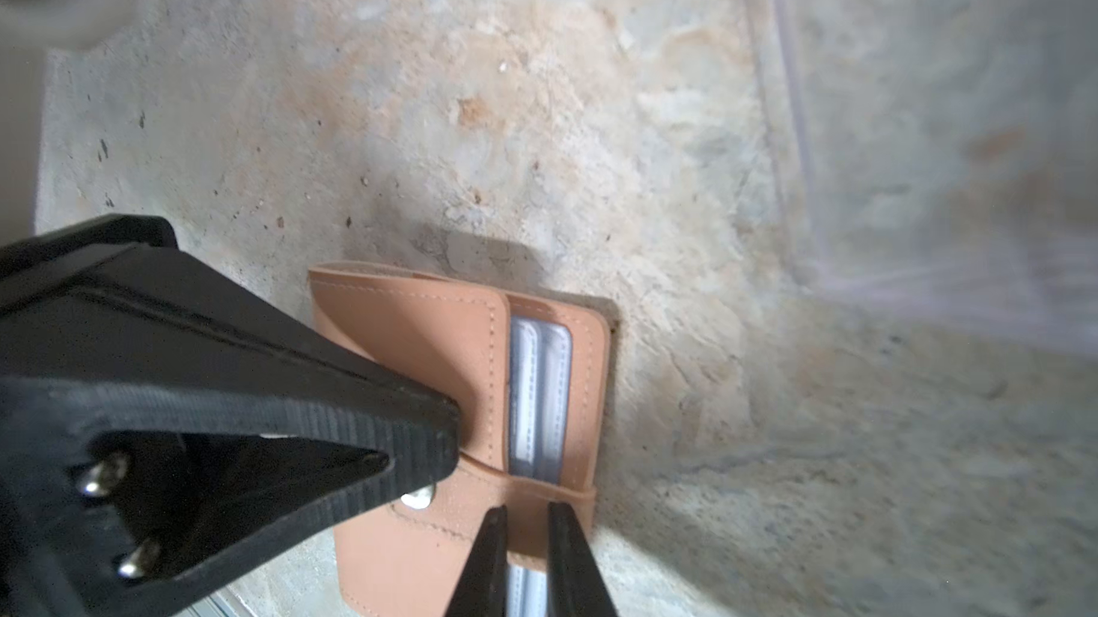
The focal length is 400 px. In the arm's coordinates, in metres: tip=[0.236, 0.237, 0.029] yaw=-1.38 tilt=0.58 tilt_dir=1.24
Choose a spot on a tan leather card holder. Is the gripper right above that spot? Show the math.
Tan leather card holder: pixel (428, 324)
Where the gripper would land: (529, 522)
Error right in the picture ≈ -0.027 m
Error up in the picture ≈ 0.043 m
Picture right, in the arm's axes = (cos(yaw), sin(yaw)) = (cos(-1.38), sin(-1.38)) = (0.190, -0.982)
Picture up, in the arm's axes = (-sin(yaw), cos(yaw)) = (0.982, 0.190)
Move = error right * picture right + error up * picture up = -0.027 * (0.190, -0.982) + 0.043 * (0.982, 0.190) = (0.037, 0.035) m
Goal = tip + move = (0.236, 0.237) + (0.037, 0.035) = (0.273, 0.272) m
Distance to move = sqrt(0.037^2 + 0.035^2) = 0.051 m
Lined up (within 0.02 m)? 0.051 >= 0.02, so no
